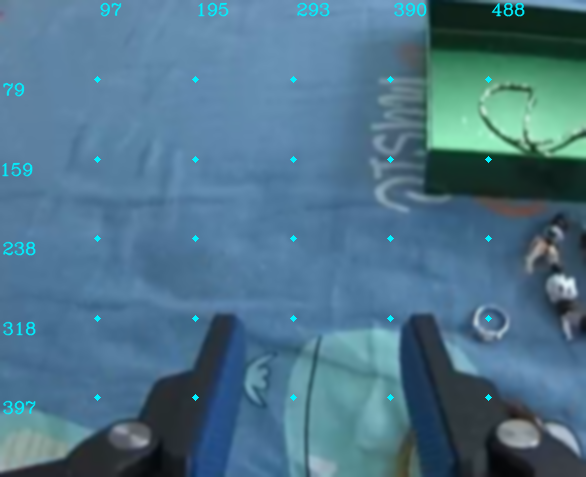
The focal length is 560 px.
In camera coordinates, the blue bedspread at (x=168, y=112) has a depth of 0.42 meters.
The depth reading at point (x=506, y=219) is 0.32 meters.
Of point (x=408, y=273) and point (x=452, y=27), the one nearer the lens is point (x=408, y=273).
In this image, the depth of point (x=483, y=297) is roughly 0.29 meters.
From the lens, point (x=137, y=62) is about 0.49 meters away.
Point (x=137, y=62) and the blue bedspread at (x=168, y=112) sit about 0.10 meters from each other.
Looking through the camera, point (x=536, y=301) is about 0.28 meters away.
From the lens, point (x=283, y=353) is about 0.28 meters away.
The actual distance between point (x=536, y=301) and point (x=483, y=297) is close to 0.03 meters.
